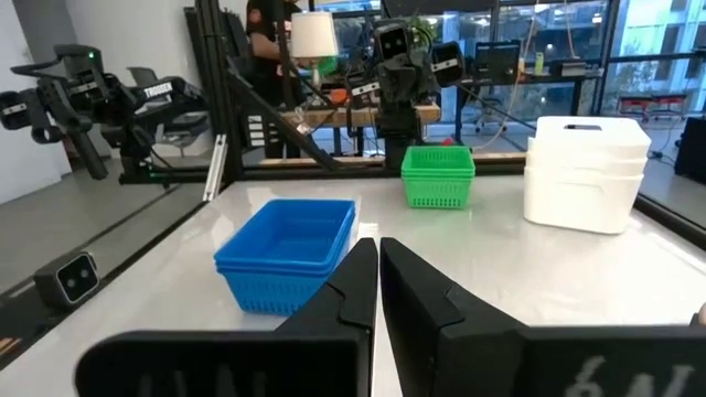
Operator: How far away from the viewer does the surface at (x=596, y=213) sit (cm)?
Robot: 48.9
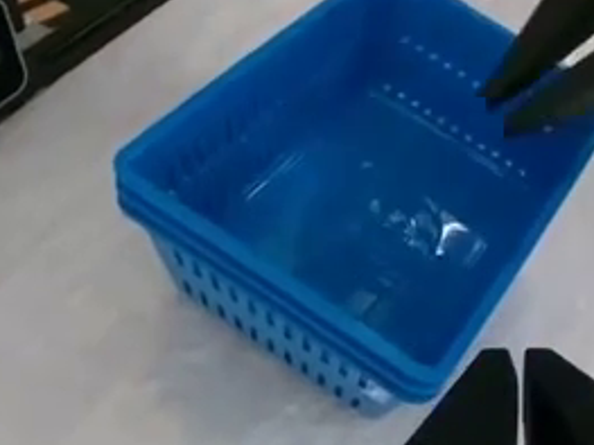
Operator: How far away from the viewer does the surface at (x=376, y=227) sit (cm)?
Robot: 30.9
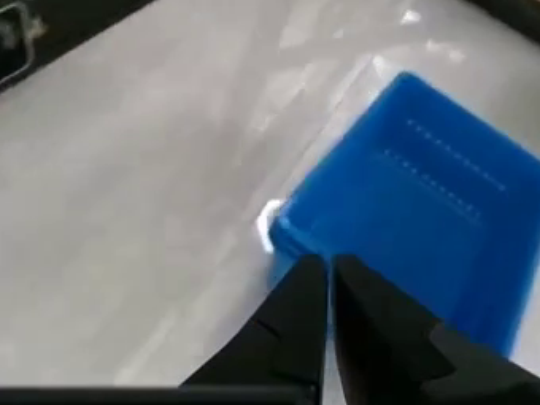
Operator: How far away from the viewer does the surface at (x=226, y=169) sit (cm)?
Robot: 32.0
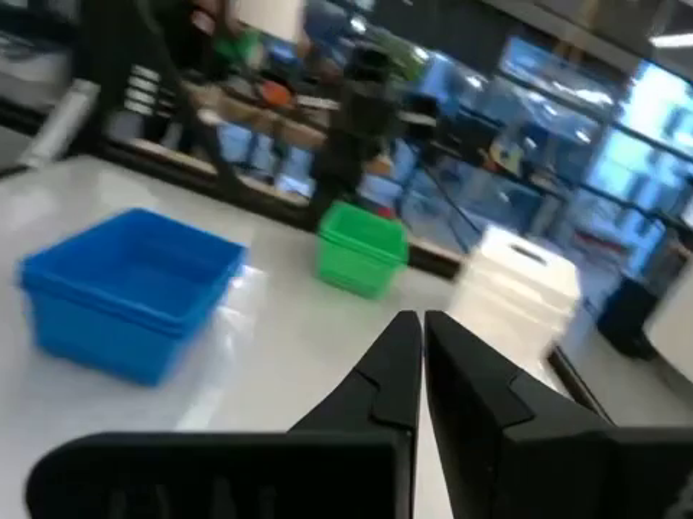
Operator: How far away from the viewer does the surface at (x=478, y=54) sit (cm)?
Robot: 348.6
